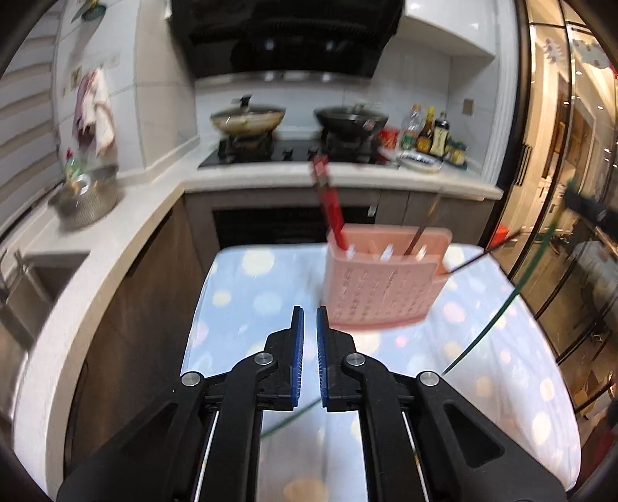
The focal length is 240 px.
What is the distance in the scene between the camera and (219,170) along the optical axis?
2.441 feet

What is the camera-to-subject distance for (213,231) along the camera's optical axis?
82.1 cm

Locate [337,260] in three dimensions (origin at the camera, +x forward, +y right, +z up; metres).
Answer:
(0.264, 0.031, -0.012)

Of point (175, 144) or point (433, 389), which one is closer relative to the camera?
point (433, 389)

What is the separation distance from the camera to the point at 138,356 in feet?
1.307

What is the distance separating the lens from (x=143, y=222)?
46.5 centimetres

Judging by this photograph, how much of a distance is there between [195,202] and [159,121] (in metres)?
0.377

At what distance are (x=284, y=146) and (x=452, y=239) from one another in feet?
2.903

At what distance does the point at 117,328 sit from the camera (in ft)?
1.121

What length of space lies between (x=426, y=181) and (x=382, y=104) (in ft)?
2.119

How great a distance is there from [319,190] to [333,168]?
0.540 meters

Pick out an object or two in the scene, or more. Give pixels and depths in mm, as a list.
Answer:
- pink holder [381, 278]: 279 mm

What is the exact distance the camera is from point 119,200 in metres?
0.567

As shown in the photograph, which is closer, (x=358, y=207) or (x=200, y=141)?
(x=358, y=207)

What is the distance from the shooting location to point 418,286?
29.6cm

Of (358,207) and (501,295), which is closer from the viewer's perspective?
(501,295)

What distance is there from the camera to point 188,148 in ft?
3.160

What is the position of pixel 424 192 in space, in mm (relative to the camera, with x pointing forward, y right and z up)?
(801, 432, 218)
